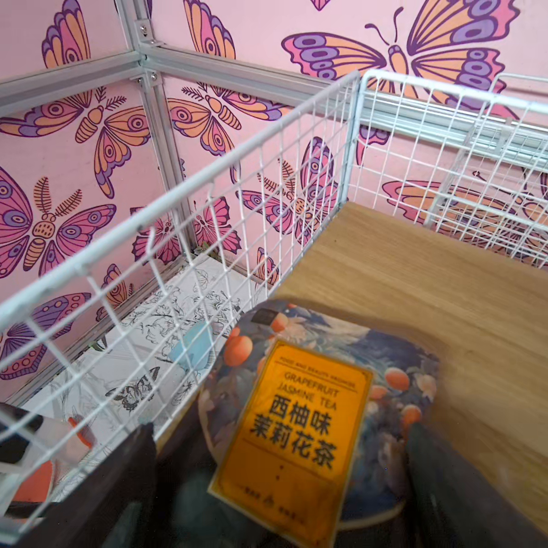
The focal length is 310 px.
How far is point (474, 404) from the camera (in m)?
0.111
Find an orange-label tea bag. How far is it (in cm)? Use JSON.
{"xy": [301, 427], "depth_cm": 9.5}
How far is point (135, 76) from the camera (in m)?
0.520
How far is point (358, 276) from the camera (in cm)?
15.3
